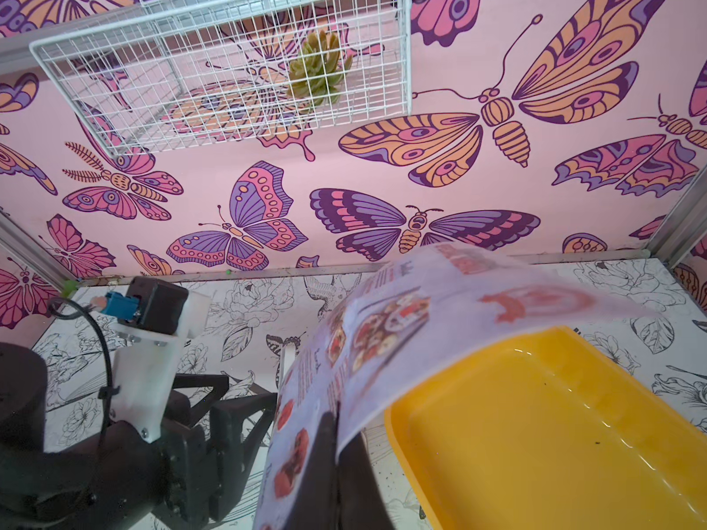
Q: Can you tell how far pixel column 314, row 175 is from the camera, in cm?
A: approx. 46.7 centimetres
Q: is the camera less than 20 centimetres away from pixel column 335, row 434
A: yes
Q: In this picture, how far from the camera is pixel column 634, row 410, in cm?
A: approx. 33.3 centimetres
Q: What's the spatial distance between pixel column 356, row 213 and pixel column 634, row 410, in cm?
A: approx. 40.9 centimetres
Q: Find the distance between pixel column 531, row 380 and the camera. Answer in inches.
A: approx. 15.8 inches
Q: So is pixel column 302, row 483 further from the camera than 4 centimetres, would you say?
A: yes
